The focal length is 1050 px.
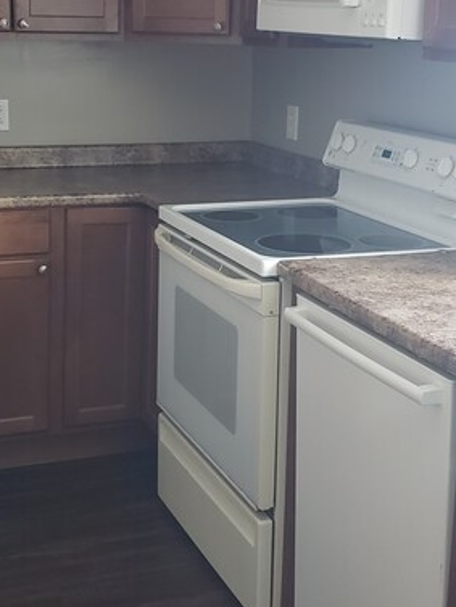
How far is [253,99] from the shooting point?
3.87 m

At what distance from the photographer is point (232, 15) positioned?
3.25m

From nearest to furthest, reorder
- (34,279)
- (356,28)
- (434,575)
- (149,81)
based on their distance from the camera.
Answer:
(434,575) < (356,28) < (34,279) < (149,81)

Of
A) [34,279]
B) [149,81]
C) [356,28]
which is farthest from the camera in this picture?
[149,81]

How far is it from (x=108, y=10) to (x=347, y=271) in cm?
149

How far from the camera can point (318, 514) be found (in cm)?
229

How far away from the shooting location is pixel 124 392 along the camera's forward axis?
3369 millimetres

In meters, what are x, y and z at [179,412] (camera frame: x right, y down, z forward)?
(-0.13, 0.30, 2.95)

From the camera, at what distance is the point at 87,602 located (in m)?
2.63

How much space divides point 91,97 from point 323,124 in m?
0.84

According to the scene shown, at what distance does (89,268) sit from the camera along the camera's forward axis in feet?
10.5

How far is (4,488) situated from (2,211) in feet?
2.75

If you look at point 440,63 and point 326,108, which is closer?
point 440,63

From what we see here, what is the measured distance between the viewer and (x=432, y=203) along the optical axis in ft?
8.67

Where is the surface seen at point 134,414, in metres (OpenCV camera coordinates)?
(-0.30, 0.35, 3.40)

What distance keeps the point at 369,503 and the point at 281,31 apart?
4.63 feet

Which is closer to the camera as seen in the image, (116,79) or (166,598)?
(166,598)

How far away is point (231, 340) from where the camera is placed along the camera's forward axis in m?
2.54

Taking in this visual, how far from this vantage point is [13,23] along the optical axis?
10.5 ft

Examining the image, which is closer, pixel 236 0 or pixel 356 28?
pixel 356 28

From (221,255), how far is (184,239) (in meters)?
0.26

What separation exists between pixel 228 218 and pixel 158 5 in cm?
85

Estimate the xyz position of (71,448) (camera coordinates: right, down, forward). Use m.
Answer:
(-0.50, 0.46, 3.42)
